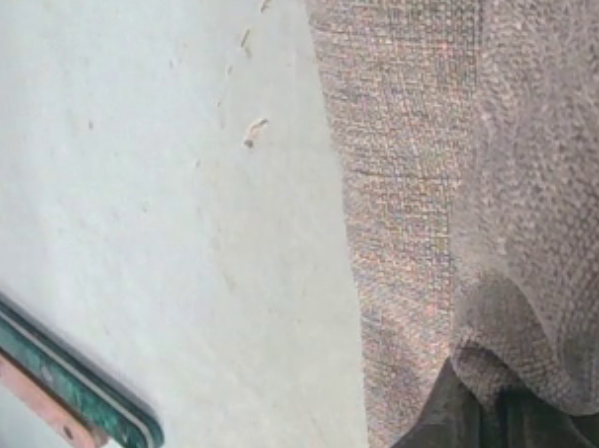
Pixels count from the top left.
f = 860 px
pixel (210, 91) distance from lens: 8.1in.
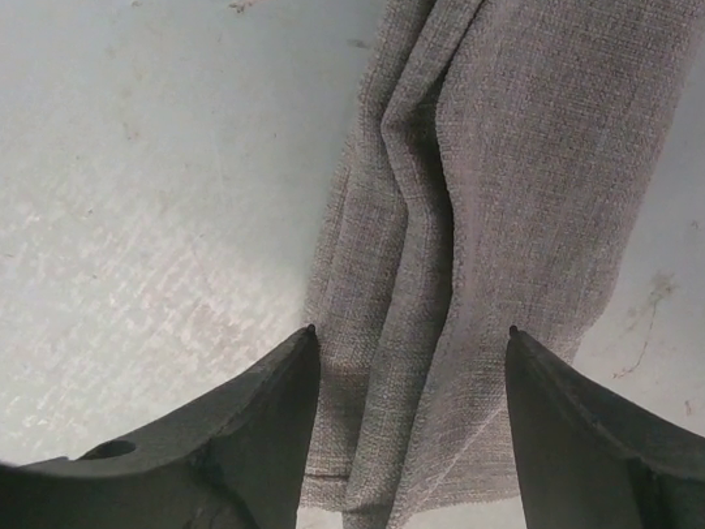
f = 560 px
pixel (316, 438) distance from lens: 6.8in.
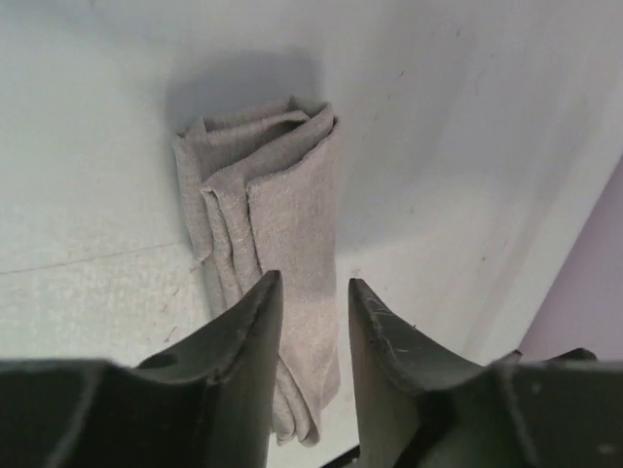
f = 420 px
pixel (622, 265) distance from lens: 28.6in.
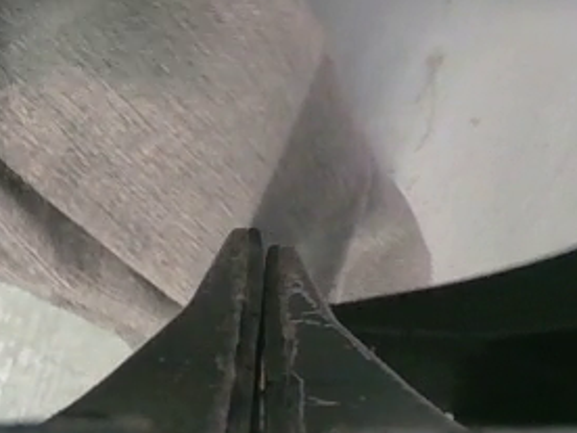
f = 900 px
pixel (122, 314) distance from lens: 7.7in.
